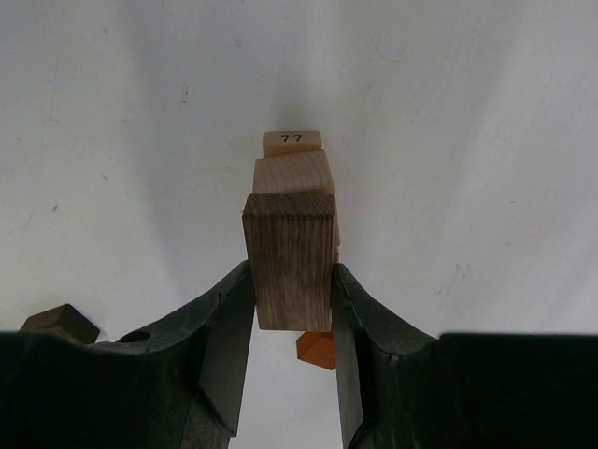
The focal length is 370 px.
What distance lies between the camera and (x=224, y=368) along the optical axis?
0.09 m

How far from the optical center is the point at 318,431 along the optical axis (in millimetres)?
341

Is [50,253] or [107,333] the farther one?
[107,333]

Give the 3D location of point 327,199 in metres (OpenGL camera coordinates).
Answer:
(0.007, 0.008, -0.126)

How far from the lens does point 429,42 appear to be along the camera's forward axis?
144mm

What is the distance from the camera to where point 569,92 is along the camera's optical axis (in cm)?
16.0

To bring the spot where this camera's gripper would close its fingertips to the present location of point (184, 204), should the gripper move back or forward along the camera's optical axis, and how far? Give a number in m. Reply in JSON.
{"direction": "forward", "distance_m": 0.032}

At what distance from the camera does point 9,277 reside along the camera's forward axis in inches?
7.93

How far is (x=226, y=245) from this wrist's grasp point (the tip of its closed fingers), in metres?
0.06

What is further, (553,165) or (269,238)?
(553,165)

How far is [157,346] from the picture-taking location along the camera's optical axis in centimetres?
6.3

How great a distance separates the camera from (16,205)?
0.17 metres

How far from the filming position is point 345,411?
93 millimetres

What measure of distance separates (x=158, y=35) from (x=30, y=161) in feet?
0.28

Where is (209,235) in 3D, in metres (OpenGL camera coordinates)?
(-0.051, -0.007, -0.194)

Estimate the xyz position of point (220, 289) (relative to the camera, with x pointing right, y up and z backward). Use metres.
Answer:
(-0.025, -0.020, -0.108)

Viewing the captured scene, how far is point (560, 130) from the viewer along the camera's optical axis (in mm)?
171

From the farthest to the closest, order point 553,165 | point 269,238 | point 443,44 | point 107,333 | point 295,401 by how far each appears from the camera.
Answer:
1. point 295,401
2. point 107,333
3. point 553,165
4. point 443,44
5. point 269,238

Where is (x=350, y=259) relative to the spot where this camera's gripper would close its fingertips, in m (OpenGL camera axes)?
(0.031, -0.003, -0.062)

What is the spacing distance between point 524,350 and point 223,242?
177 mm

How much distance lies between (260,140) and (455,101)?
0.09m

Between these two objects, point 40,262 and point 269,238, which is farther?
point 40,262

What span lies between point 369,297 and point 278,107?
0.303 ft

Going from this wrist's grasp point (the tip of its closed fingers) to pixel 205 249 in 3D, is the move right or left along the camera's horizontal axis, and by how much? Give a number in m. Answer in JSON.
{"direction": "left", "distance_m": 0.050}

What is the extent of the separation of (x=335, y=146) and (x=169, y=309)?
0.14 m

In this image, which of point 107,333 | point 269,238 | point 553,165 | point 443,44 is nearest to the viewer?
point 269,238

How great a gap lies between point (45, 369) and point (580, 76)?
20.3 cm
